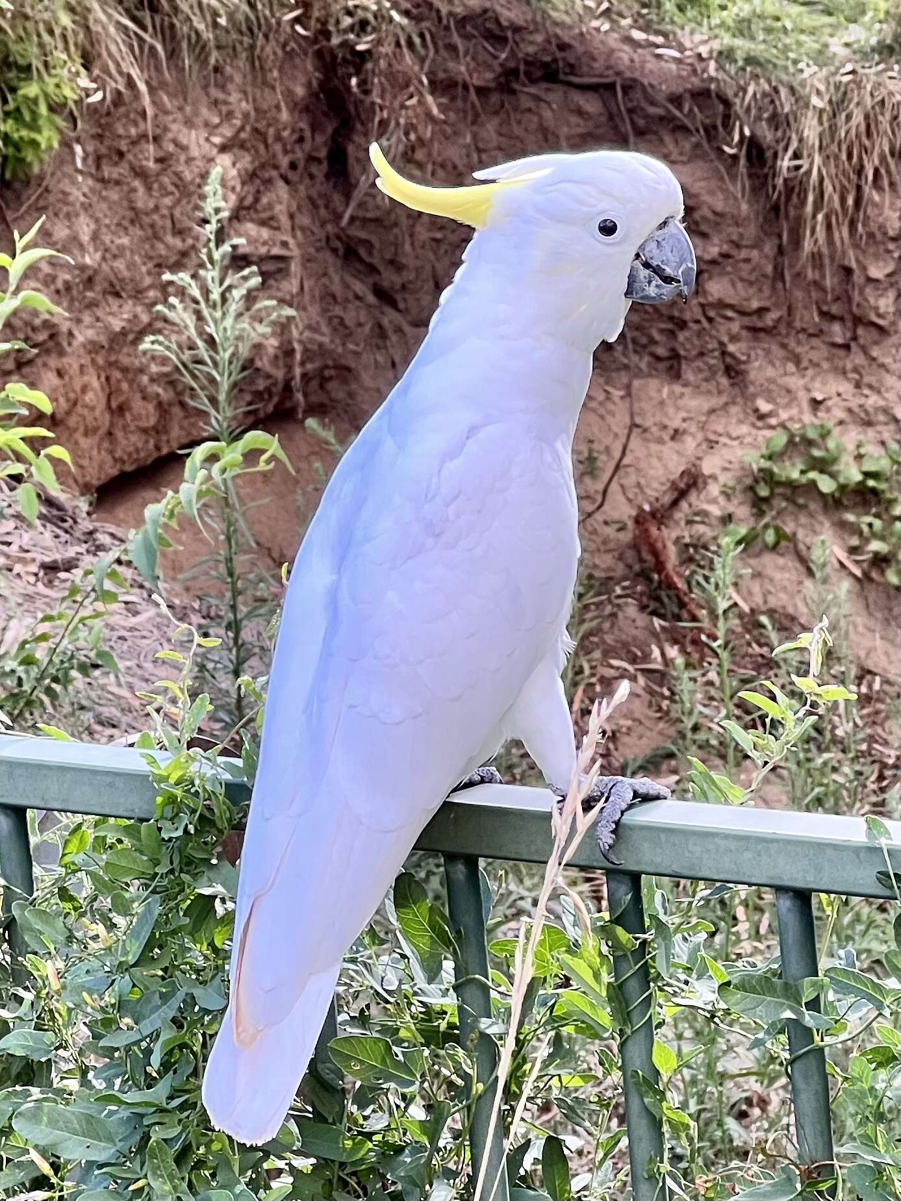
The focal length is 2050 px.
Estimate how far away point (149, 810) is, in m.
0.913
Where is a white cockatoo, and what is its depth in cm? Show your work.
Location: (434, 592)
Endpoints: (232, 1133), (599, 152)
Apparent size = √((599 − 232)² + (1133 − 152)²) = 1047 px
Real size ≈ 47.7 cm
Distance from the camera = focal length × real size ÷ apparent size = 2050 × 47.7 ÷ 1047 = 93.4 cm
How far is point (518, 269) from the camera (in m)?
0.969
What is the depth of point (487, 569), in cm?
93.2
